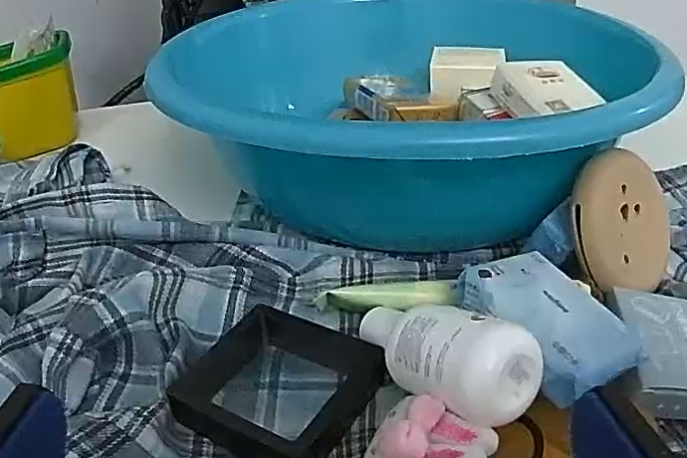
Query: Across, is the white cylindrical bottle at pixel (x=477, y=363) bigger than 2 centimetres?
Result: yes
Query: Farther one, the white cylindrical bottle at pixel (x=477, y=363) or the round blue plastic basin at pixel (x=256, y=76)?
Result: the round blue plastic basin
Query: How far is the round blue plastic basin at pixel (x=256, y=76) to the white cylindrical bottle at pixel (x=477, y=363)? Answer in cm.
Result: 32.5 centimetres
